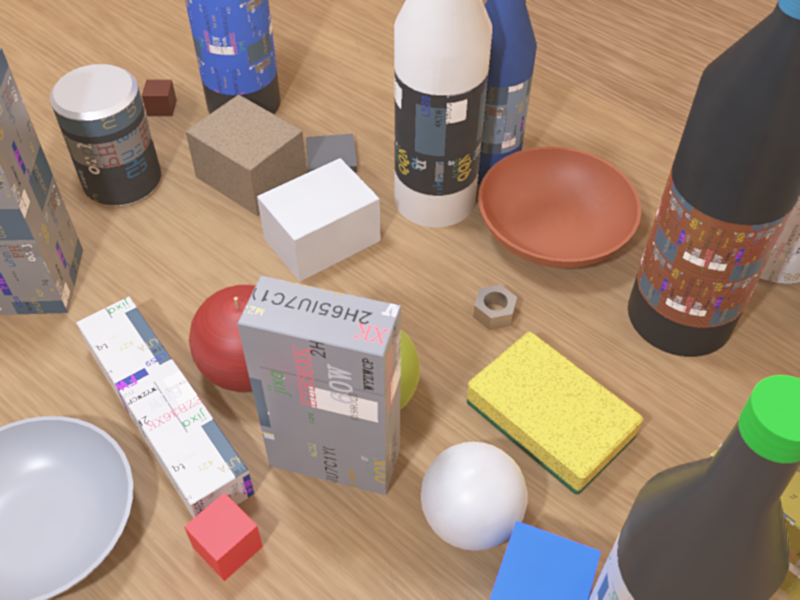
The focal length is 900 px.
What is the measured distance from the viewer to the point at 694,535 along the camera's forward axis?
40.3 centimetres

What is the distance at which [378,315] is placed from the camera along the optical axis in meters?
0.534

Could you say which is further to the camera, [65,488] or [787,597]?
[65,488]

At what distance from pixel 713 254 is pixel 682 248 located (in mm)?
23

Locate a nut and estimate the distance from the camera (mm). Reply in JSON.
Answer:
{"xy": [496, 298], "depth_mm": 758}

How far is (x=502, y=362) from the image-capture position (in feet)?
2.270

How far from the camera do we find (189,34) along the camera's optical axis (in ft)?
3.292

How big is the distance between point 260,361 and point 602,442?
0.258 meters

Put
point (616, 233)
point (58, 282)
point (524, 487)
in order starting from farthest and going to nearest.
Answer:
point (616, 233) → point (58, 282) → point (524, 487)

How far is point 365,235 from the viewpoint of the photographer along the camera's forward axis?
79.0 cm

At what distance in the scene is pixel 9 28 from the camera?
3.310ft

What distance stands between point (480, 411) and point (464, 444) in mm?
84

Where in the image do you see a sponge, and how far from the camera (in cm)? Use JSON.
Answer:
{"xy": [553, 411], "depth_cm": 66.4}

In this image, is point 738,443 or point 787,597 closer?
point 738,443

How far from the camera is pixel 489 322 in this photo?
0.739m

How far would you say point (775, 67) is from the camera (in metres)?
0.536

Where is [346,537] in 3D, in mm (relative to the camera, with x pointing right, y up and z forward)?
(-38, -167, 632)

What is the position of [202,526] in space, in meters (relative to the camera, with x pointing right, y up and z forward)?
(-0.132, -0.151, 0.600)

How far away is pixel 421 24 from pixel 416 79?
0.045m
